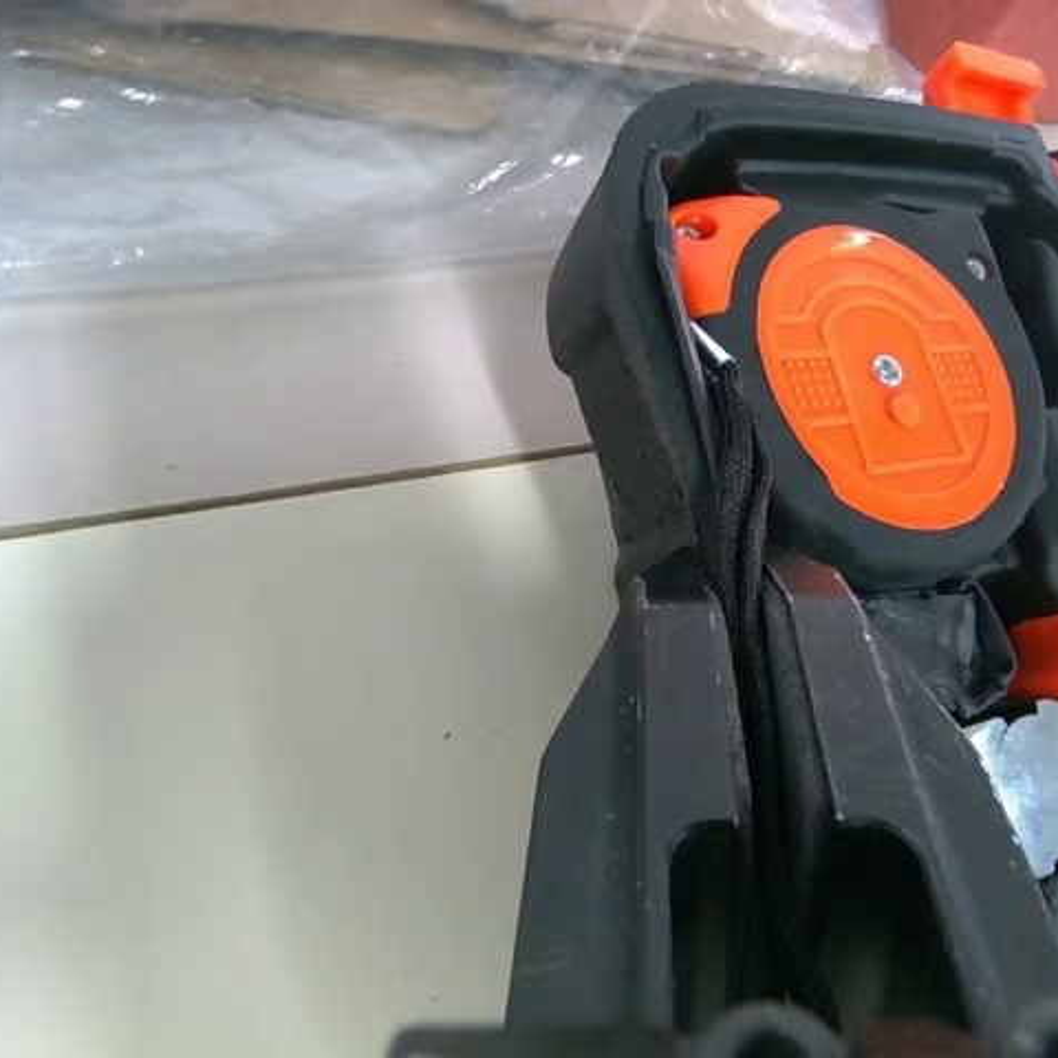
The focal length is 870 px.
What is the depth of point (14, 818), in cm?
9.5
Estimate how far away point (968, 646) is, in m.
0.120
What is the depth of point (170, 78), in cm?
14.9
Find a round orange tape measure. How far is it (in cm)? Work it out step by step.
Pixel: (878, 358)
Endpoints: (742, 197), (991, 509)
Span in pixels = sqrt((991 - 742)^2 + (509 - 197)^2) = 399 px
Actual span ≈ 5.5 cm
Distance from the camera = focal length * actual span / span in pixels = 870 * 5.5 / 399 = 12.0 cm
